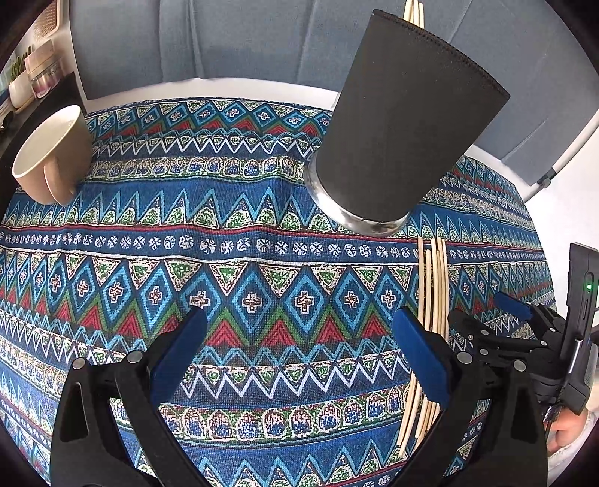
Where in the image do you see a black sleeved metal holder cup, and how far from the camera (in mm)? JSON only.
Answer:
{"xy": [404, 124], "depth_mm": 127}

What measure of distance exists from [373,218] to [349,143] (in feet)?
0.277

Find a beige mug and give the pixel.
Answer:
(48,157)

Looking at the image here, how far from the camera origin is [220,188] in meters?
0.208

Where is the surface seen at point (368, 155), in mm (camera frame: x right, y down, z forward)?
(55, -67, 160)

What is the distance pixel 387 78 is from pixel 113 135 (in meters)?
0.306

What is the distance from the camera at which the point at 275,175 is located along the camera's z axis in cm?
21.8

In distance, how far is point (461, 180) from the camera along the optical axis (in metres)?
0.314

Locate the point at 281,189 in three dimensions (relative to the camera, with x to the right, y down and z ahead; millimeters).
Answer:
(-14, -51, 215)

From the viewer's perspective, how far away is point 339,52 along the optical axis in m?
0.248

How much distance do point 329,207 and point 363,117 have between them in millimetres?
95

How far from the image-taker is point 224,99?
26.0cm

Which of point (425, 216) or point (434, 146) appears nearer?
point (434, 146)

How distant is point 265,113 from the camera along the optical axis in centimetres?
26.0

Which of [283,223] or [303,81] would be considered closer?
[283,223]

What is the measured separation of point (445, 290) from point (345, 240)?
127 mm

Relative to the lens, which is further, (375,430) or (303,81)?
(303,81)

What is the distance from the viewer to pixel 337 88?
0.311 m

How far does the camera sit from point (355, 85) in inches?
5.16
